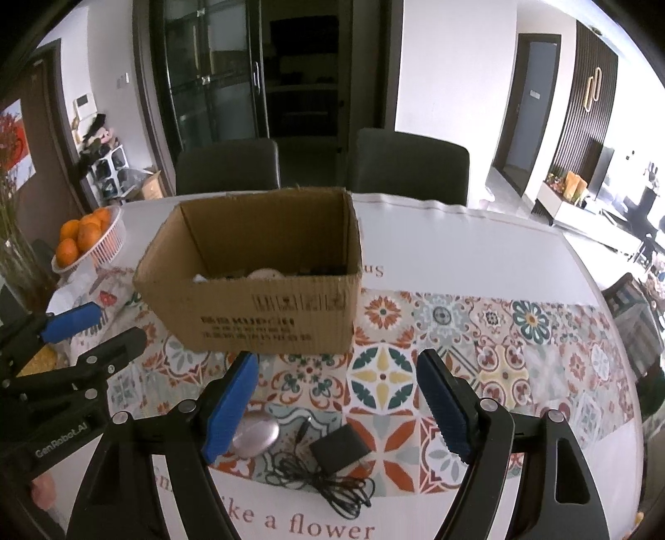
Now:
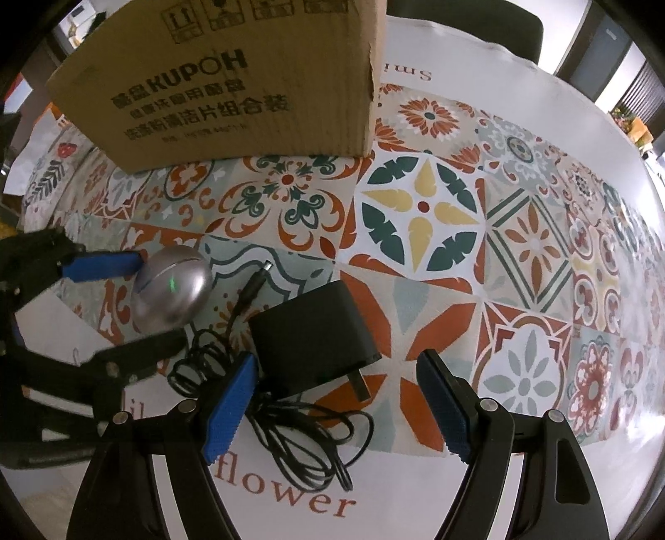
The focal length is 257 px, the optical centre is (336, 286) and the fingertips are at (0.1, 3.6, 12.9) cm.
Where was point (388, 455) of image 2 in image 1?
[385, 498]
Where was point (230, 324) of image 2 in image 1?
[294, 448]
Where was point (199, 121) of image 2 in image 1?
[258, 339]
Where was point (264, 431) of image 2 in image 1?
[321, 491]
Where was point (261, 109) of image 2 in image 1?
[297, 339]
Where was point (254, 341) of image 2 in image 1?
[313, 456]
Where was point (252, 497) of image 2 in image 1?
[313, 537]
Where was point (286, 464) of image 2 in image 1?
[335, 504]
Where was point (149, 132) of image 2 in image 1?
[220, 336]
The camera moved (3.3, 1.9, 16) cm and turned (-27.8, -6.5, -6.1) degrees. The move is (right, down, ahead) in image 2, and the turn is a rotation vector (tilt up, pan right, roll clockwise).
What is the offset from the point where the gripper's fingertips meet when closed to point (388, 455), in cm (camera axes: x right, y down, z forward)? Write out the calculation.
Match in image 1: (385, 498)
Lens distortion: too large to triangulate
Depth by eye ≈ 12.0 cm
Right of the camera ≈ 3.0 cm
Down from the camera ≈ 9.5 cm
Offset = (right, down, depth) − fingertips = (3.0, 9.5, 12.0) − (0.1, 3.6, 12.9) = (2.9, 5.9, -0.9) cm
Between the fingers? no
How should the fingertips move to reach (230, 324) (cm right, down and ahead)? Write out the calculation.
Match in image 1: (294, 448)
Lens distortion: too large to triangulate
Depth by eye ≈ 13.2 cm
Right of the camera ≈ -5.8 cm
Down from the camera ≈ 2.1 cm
Offset = (right, down, depth) − fingertips = (-5.8, 2.1, 13.2) − (0.1, 3.6, 12.9) = (-5.9, -1.5, 0.3) cm
Between the fingers? no
